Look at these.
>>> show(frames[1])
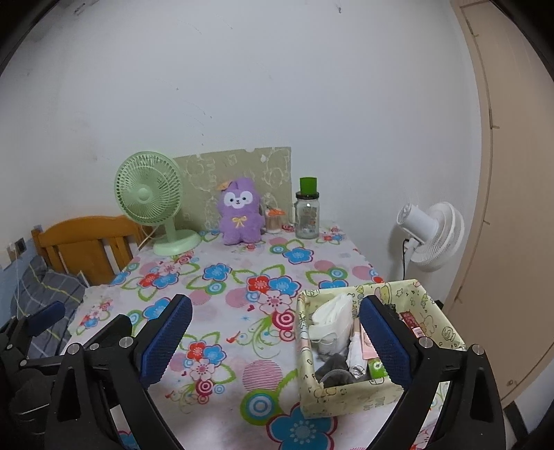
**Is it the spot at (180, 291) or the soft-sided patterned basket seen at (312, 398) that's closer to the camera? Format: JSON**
{"value": "soft-sided patterned basket seen at (312, 398)"}

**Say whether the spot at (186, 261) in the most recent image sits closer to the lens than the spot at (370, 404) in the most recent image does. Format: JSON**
{"value": false}

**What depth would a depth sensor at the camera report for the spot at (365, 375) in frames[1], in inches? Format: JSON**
{"value_in": 8.6}

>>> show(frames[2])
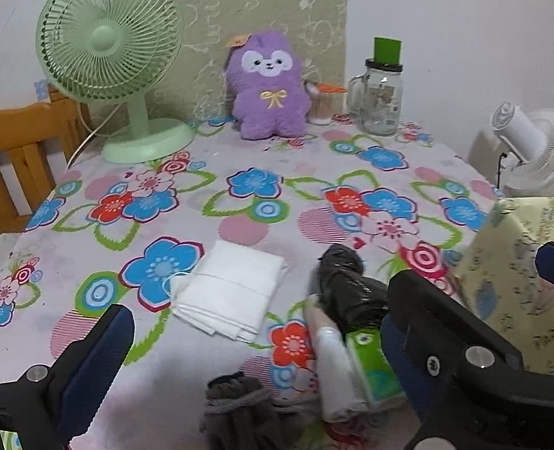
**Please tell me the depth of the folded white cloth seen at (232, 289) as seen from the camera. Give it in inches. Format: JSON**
{"value_in": 9.2}

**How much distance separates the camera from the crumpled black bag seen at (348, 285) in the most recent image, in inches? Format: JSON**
{"value_in": 8.0}

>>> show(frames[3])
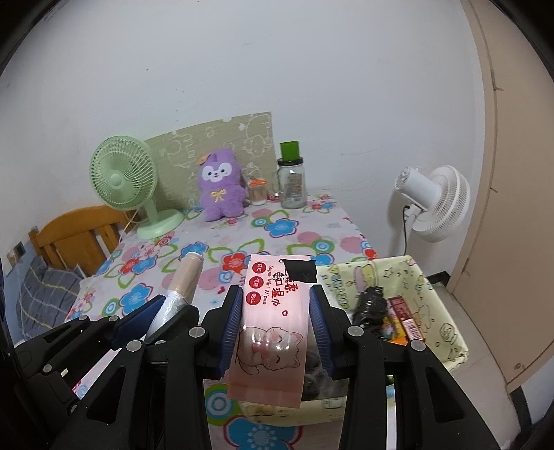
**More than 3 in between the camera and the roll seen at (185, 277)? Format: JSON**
{"value": true}

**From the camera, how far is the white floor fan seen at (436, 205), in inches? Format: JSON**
{"value_in": 21.7}

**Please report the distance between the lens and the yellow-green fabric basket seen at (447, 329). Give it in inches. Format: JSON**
{"value_in": 5.5}

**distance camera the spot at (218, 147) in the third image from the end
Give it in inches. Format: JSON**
{"value_in": 26.2}

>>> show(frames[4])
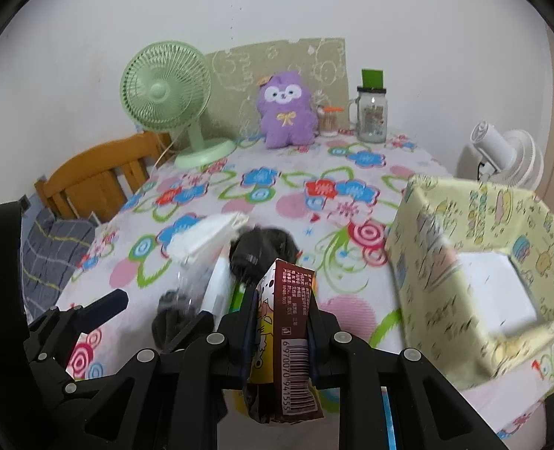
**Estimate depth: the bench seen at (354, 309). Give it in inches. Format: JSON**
{"value_in": 7.4}

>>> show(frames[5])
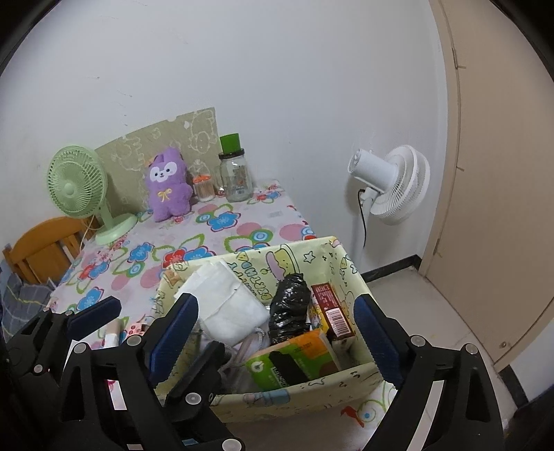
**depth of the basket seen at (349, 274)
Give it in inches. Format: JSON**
{"value_in": 7.3}

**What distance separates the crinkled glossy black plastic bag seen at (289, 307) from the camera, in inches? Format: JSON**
{"value_in": 8.3}

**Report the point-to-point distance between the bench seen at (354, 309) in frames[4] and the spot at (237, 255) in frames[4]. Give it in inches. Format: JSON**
{"value_in": 4.5}

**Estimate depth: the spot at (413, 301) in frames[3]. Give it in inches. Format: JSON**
{"value_in": 8.1}

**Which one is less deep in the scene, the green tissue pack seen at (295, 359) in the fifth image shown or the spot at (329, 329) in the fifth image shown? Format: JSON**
{"value": "green tissue pack seen at (295, 359) in the fifth image shown"}

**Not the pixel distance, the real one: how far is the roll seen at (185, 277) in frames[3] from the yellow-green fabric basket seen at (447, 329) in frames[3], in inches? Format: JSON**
{"value_in": 9.2}

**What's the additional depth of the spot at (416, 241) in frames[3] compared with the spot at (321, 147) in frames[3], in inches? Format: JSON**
{"value_in": 9.3}

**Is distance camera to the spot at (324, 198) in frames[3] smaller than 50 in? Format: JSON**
{"value": true}

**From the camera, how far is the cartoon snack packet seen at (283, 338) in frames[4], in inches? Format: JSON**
{"value_in": 3.1}

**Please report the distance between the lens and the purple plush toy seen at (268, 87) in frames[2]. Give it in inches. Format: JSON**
{"value_in": 19.7}

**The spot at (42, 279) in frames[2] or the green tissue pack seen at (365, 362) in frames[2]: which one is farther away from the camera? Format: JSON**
{"value": "spot at (42, 279) in frames[2]"}

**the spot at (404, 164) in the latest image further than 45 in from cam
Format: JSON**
{"value": false}

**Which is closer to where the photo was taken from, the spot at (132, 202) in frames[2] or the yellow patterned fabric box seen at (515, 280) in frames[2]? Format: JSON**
{"value": "yellow patterned fabric box seen at (515, 280) in frames[2]"}

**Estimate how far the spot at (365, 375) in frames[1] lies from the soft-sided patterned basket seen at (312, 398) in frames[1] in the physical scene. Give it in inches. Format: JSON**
{"value_in": 4.6}

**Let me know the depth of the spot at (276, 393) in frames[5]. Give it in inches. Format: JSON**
{"value_in": 4.1}

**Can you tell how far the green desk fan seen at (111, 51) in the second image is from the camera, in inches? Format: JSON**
{"value_in": 12.8}

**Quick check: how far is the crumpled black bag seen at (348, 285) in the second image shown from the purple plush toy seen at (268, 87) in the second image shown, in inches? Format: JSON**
{"value_in": 16.1}

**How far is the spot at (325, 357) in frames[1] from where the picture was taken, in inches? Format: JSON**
{"value_in": 10.1}

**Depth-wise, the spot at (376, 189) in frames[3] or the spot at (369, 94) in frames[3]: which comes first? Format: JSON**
{"value": "spot at (369, 94) in frames[3]"}

